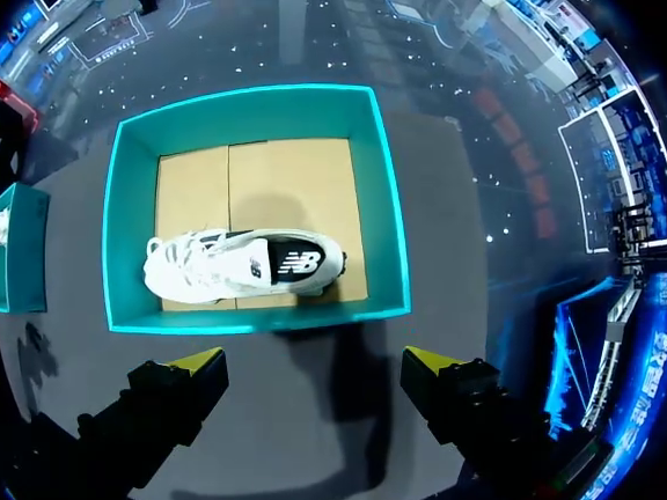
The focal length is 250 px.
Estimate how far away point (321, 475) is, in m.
0.37
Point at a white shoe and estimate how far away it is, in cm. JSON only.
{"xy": [242, 263], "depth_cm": 27.8}
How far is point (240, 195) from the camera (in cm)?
38.0
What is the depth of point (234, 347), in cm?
37.2
